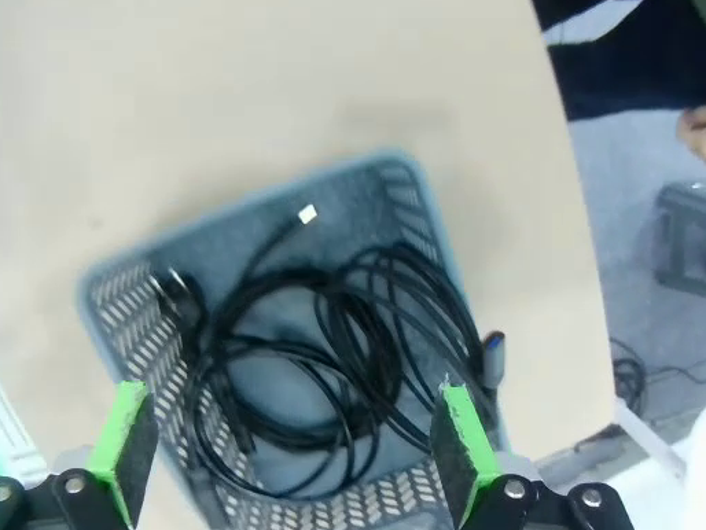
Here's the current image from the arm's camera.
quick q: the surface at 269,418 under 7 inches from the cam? Nope
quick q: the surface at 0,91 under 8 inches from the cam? Nope
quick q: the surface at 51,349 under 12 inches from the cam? Nope
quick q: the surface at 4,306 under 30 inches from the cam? Yep
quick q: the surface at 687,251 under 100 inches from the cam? Yep
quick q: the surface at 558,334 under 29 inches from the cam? Yep
